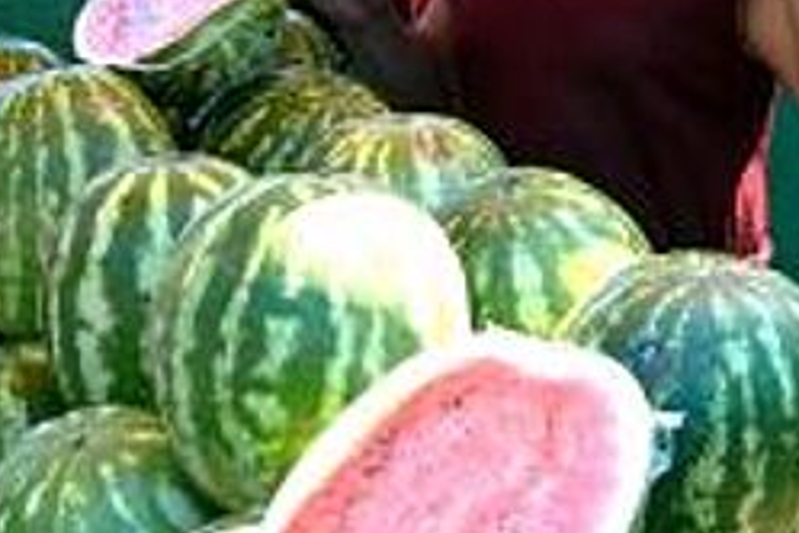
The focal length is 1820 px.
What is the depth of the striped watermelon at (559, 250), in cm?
164.4
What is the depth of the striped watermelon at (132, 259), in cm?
177.5
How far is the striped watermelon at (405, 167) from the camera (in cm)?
185.6
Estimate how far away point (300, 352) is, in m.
1.510
